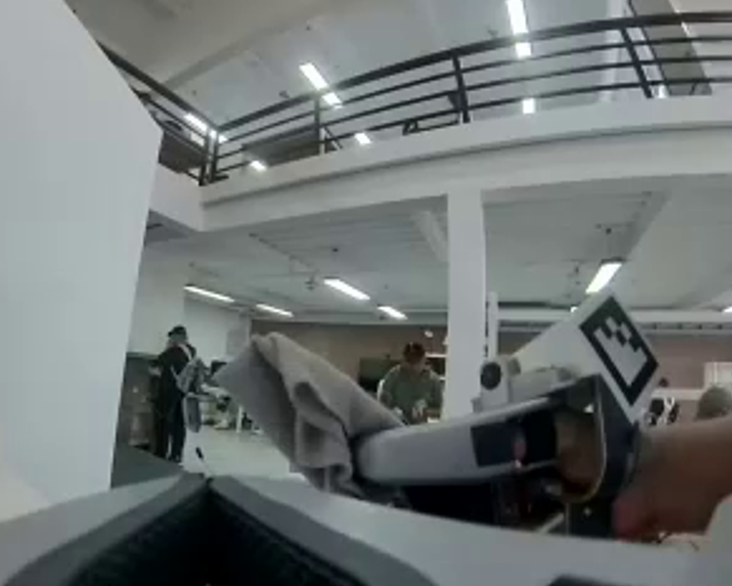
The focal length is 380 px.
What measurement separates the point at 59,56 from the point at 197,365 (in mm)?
3851

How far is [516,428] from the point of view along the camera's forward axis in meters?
0.172

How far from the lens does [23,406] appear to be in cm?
72.2

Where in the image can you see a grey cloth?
(298,393)

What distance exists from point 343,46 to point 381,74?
1.218m

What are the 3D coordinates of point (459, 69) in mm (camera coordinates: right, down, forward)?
(851, -1770, 3003)

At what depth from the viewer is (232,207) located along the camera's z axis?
3.432 m

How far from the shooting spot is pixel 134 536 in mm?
62

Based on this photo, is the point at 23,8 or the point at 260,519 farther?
the point at 23,8

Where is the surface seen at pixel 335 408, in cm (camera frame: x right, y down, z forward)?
(-1.2, 5.2, 17.2)

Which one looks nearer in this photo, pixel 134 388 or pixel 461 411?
pixel 461 411

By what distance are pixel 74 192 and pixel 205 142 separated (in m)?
3.044

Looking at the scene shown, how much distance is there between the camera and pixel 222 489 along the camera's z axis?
0.090 metres

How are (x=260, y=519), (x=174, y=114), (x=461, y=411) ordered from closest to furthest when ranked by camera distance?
(x=260, y=519)
(x=461, y=411)
(x=174, y=114)

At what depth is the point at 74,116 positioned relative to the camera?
86.0 cm

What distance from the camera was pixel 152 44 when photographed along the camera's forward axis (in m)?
3.842

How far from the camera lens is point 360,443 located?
0.181 metres

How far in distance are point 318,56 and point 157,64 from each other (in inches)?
78.27
